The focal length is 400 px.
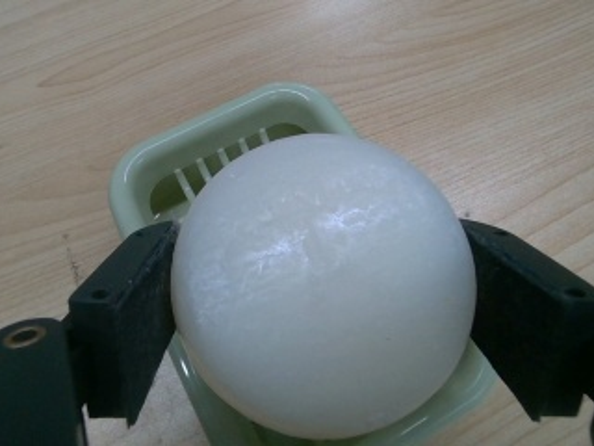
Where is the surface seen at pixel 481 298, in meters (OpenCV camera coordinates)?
(0.039, 0.016, 0.088)

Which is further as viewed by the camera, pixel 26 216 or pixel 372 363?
pixel 26 216

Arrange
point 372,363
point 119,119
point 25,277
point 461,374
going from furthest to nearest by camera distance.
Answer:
point 119,119 > point 25,277 > point 461,374 > point 372,363

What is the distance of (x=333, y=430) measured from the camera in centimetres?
7.2

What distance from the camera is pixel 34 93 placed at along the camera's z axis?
0.599 ft

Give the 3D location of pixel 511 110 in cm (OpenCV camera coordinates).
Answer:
(9.5, -5.0, 18.4)

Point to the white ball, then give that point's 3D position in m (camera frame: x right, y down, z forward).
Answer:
(323,283), at (0.005, 0.011, 0.071)

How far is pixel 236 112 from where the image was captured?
0.473ft

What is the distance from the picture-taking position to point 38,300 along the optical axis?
0.15 metres

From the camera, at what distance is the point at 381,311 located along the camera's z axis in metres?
0.07

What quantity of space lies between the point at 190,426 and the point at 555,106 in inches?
7.89

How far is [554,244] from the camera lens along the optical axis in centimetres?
16.1

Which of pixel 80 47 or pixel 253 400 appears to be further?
pixel 80 47

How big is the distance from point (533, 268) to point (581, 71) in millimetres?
166

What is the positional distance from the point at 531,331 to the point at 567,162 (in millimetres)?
131

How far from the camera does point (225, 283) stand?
0.07m

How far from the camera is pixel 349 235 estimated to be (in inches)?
2.91

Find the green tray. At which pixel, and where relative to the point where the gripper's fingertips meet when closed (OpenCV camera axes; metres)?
(160, 168), offset (-0.052, -0.027, 0.026)

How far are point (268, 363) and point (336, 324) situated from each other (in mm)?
14
